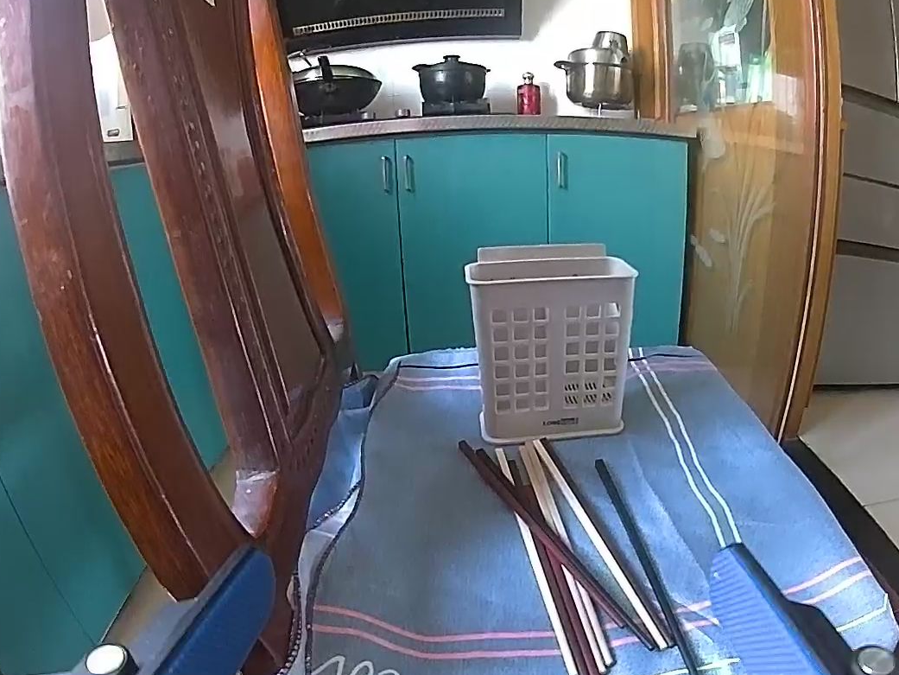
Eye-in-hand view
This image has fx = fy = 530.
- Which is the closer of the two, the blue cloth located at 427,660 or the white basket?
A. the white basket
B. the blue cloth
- B.
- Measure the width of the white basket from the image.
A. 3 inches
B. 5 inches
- B.
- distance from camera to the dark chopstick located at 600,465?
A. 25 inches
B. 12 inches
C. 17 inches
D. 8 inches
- C.
